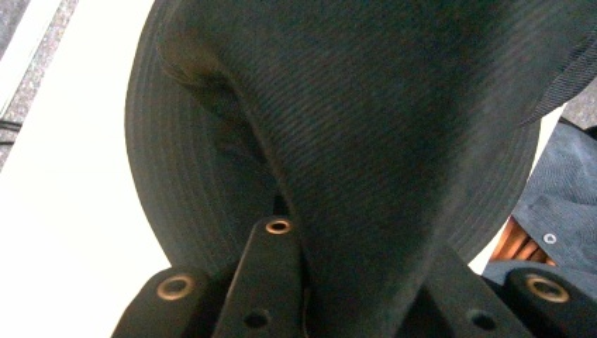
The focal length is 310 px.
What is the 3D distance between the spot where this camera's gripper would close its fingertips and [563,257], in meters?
0.43

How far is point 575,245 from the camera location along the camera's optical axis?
379 mm

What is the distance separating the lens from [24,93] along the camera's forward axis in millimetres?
1026

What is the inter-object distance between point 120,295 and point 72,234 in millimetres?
99

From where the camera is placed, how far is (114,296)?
1.284ft

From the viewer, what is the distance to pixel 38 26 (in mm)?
1021

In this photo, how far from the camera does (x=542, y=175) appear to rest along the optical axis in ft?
1.37

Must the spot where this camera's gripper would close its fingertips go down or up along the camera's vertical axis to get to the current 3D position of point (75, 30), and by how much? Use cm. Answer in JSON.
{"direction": "up", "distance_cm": 18.2}

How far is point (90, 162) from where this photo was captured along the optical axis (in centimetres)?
38.5

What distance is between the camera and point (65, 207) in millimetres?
389

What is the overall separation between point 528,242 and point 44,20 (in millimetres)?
1444

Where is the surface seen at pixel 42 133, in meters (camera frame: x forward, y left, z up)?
(0.387, 0.326, 0.046)

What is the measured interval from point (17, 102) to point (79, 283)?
3.255 feet

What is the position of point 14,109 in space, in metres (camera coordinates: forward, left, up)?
(1.025, 0.958, 0.203)

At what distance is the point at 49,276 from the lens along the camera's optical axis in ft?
1.29

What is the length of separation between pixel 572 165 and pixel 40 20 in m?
1.47

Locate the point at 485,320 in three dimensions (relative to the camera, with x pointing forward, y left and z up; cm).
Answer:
(5.5, -3.4, -2.7)

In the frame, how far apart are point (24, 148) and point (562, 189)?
0.71 m

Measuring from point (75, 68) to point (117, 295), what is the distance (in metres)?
0.29

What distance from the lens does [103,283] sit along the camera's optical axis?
39.1 cm

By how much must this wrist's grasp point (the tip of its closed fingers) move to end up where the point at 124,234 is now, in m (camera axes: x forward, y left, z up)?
(0.274, 0.232, -0.076)

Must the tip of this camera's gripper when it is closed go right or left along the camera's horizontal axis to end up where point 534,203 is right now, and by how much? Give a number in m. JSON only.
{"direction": "right", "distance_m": 0.311}
